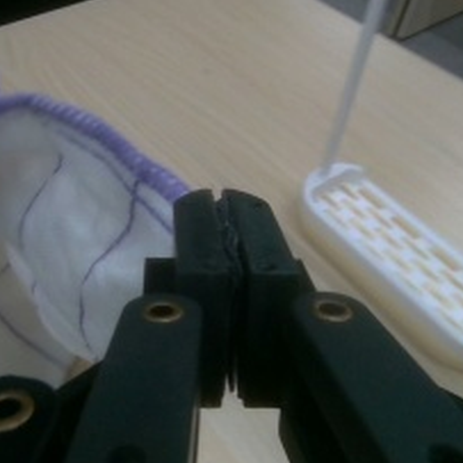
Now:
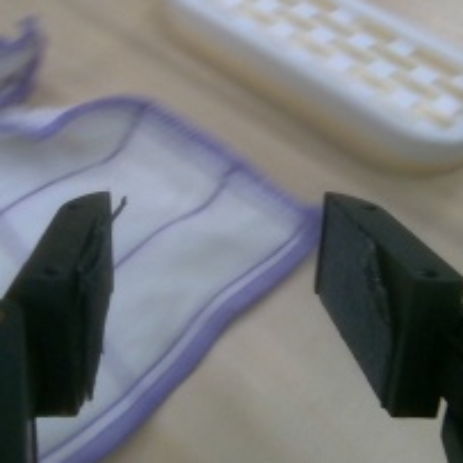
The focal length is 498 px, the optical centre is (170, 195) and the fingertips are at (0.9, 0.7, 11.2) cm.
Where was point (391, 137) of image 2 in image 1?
[447, 341]
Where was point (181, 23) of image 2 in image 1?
[308, 223]
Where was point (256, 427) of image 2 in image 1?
out of view
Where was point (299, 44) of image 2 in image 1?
[390, 257]
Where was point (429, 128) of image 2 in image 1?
out of view
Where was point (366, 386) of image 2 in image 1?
out of view
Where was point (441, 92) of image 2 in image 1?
out of view
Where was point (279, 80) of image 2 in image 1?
[373, 281]
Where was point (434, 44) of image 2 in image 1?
out of view
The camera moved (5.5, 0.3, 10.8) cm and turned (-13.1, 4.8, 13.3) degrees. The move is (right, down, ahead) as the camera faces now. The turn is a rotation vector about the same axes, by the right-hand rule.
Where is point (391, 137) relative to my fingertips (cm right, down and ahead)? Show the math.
In image 1: (447, 341)
Lens distortion: small
With the camera's turn undone = (447, 341) rotated by (13.1, -4.8, -13.3) degrees = (400, 163)
Parallax in y = 163 - 137 = 26 px
Pixels from centre = 163 - 195 = -32 px
Depth = (focal length · move down - pixels from centre · move ahead) / parallax = (498 · 0.3 - (-32) · 10.8) / 26 = (149.4 - (-345.6)) / 26 = 495 / 26 = 19.0 cm
Right of the camera = (x - centre x) · depth / focal length = (391 - 170) · 19.0 / 498 = 8.4 cm
Down from the camera = (y - centre y) · depth / focal length = (137 - 195) · 19.0 / 498 = -2.2 cm
Offset = (right, down, depth) - fingertips = (8.4, -2.2, 19.0) - (0.9, 0.7, 11.2) = (7.5, -2.9, 7.8) cm
Is that point where the fingertips would close? no
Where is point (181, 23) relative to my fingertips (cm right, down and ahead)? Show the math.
In image 1: (308, 223)
Lens distortion: small
With the camera's turn undone = (308, 223) rotated by (13.1, -4.8, -13.3) degrees = (256, 82)
Parallax in x = 256 - 181 = 75 px
Pixels from centre = 256 - 170 = 86 px
Depth = (focal length · move right - pixels from centre · move ahead) / parallax = (498 · 5.5 - 86 · 10.8) / 75 = (2739 - 928.8) / 75 = 1810.2 / 75 = 24.1 cm
Right of the camera = (x - centre x) · depth / focal length = (181 - 170) · 24.1 / 498 = 0.5 cm
Down from the camera = (y - centre y) · depth / focal length = (23 - 195) · 24.1 / 498 = -8.3 cm
Offset = (right, down, depth) - fingertips = (0.5, -8.3, 24.1) - (0.9, 0.7, 11.2) = (-0.4, -9.0, 12.9) cm
Is that point where the fingertips would close? no
